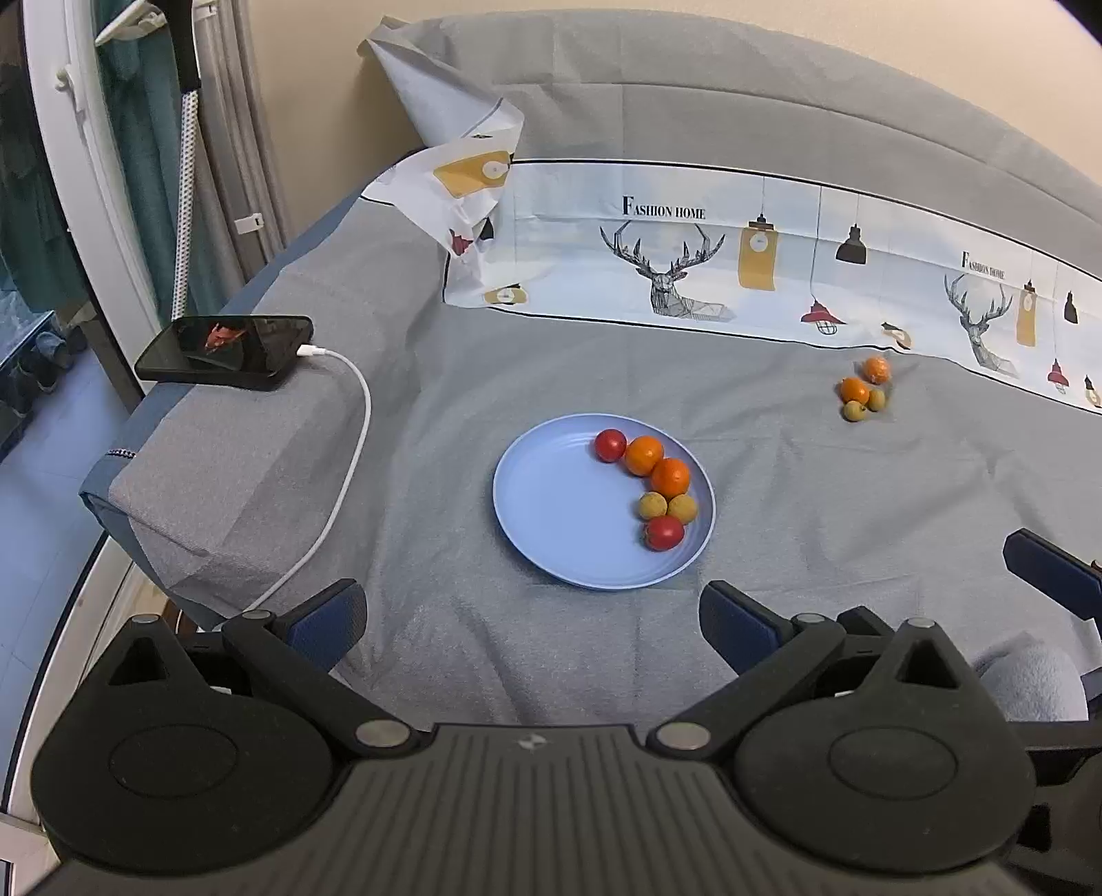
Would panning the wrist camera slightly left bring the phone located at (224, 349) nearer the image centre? Yes
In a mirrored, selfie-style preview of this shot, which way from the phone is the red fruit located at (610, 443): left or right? Left
